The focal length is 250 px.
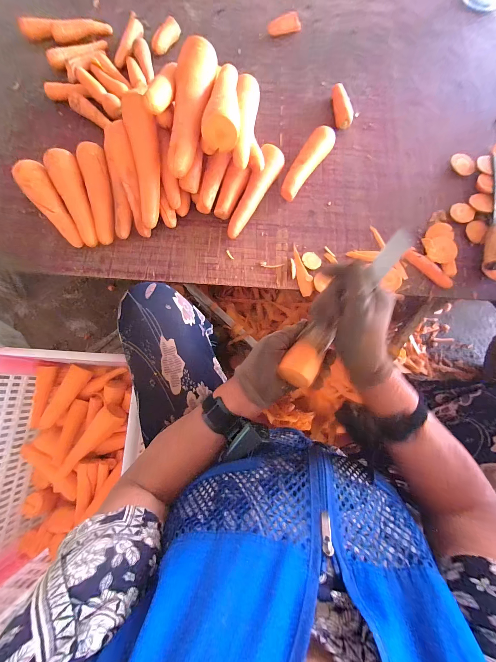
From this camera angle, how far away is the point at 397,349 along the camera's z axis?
19.84 inches

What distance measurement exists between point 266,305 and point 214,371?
27.1 cm

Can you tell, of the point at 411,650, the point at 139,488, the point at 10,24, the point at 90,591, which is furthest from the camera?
the point at 10,24

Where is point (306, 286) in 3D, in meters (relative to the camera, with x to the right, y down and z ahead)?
(0.111, -0.084, 0.474)

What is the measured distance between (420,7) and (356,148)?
0.506m

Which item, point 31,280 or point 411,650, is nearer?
point 411,650

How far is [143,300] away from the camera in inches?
14.41

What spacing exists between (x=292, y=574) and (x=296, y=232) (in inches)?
19.96

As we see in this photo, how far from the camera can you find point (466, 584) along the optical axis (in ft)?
0.698

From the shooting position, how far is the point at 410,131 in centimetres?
56.6

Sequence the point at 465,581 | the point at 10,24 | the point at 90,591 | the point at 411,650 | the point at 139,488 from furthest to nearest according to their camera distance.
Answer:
the point at 10,24 → the point at 139,488 → the point at 465,581 → the point at 90,591 → the point at 411,650

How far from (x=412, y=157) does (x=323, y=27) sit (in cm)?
45.6

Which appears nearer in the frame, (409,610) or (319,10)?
(409,610)

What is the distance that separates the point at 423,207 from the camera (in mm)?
515

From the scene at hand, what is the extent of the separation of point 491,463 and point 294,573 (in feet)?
1.107

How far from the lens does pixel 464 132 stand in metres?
0.557

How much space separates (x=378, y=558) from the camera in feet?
0.711

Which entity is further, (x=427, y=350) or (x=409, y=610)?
(x=427, y=350)

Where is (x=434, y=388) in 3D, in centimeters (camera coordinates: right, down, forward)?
(38.0, 11.6, 50.6)

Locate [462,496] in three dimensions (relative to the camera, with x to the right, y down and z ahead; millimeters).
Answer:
(234, 181, 272)

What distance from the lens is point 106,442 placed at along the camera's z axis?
0.637 metres

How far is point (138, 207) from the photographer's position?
47.1 cm

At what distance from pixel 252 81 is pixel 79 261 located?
18.67 inches
